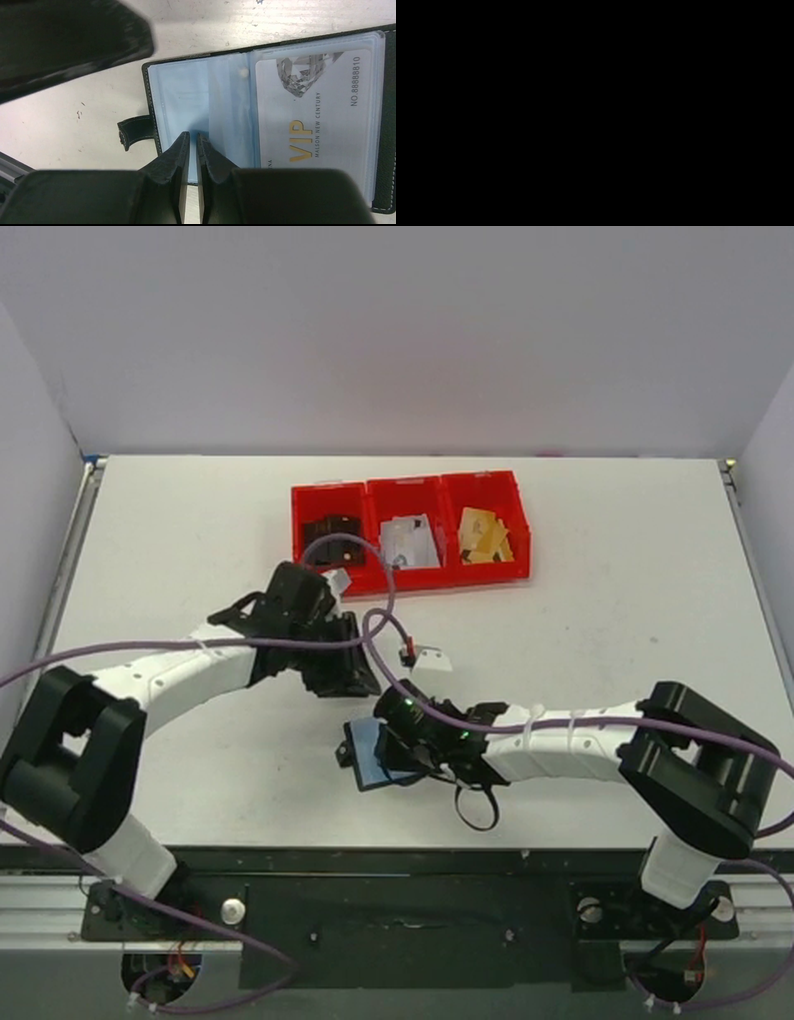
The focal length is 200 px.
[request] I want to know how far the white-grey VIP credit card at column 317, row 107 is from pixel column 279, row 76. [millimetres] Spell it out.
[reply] Twenty-seven millimetres
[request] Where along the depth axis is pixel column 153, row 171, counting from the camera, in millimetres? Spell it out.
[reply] Seventy-seven millimetres
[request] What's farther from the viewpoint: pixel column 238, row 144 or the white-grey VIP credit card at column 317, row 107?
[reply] Pixel column 238, row 144
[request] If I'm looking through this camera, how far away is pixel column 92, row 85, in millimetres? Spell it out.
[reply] One hundred ninety-four millimetres
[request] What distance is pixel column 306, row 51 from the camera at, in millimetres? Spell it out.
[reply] One hundred seven millimetres
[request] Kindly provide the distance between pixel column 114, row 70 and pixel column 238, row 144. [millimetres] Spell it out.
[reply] One hundred twenty-two millimetres
